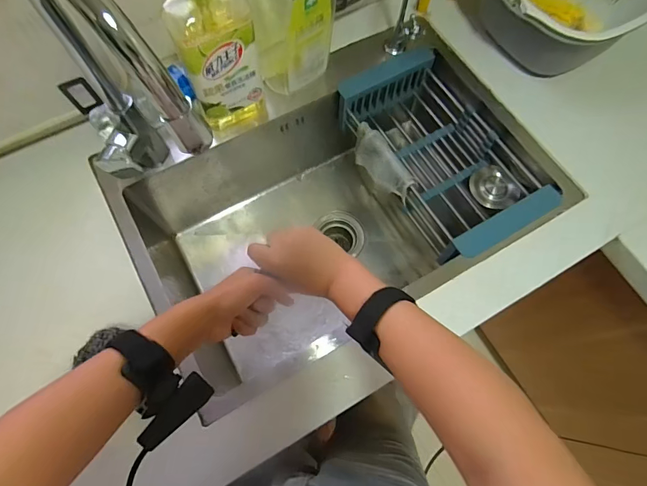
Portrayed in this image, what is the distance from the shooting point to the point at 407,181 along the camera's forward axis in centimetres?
61.1

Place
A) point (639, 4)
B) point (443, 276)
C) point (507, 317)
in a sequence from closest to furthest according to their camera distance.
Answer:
point (443, 276) < point (639, 4) < point (507, 317)

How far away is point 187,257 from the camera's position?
2.404ft

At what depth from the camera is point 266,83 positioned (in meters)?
0.650

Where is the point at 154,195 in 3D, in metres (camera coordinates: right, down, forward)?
(-0.282, -0.079, 0.646)

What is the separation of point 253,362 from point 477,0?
2.426 ft

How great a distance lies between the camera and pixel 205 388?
0.362 meters

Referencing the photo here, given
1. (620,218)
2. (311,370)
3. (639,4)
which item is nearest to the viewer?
(311,370)

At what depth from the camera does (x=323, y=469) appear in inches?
19.21

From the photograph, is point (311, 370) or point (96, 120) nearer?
point (311, 370)

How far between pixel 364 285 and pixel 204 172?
1.399ft

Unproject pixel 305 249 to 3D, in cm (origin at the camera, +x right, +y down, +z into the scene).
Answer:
(-1.8, 0.6, 38.8)

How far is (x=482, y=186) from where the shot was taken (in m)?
0.670

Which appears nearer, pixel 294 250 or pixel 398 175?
pixel 294 250

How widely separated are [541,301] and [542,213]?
20.48 inches

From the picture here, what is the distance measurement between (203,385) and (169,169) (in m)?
0.393

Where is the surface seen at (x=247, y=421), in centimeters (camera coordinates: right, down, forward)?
(-9.5, 22.3, 48.7)

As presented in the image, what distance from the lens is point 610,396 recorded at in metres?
0.894

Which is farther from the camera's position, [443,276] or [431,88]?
[431,88]

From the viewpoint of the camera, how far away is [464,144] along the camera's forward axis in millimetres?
716

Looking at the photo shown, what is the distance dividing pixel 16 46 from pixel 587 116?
93.4 centimetres

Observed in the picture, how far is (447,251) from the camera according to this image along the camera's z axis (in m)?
0.591

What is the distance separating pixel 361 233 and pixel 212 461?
1.520ft
